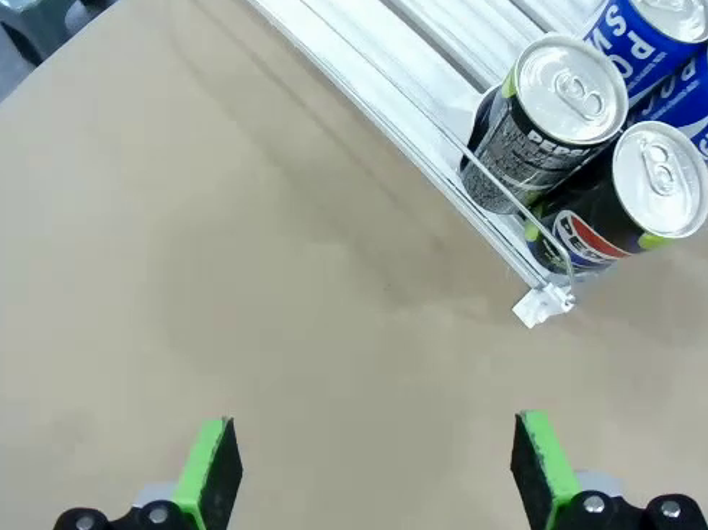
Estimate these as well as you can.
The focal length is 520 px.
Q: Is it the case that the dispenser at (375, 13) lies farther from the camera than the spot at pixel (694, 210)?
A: yes
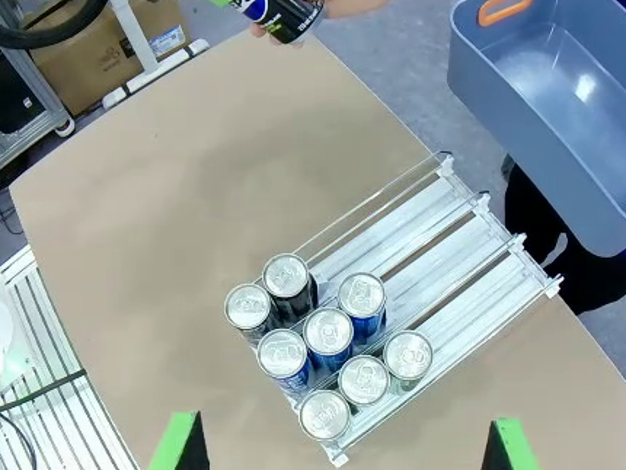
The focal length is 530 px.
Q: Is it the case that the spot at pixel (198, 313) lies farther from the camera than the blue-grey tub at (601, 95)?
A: yes
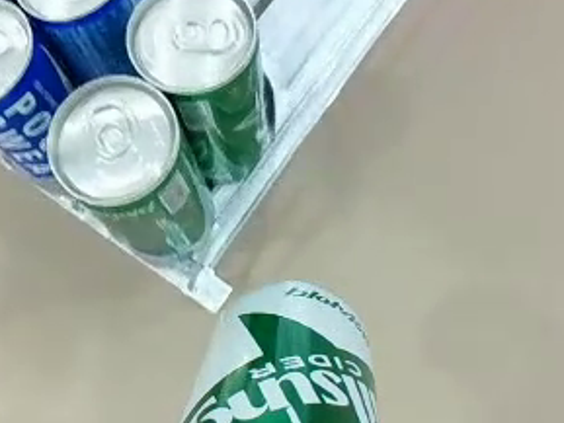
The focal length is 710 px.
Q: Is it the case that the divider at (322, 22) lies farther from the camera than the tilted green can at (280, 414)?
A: yes
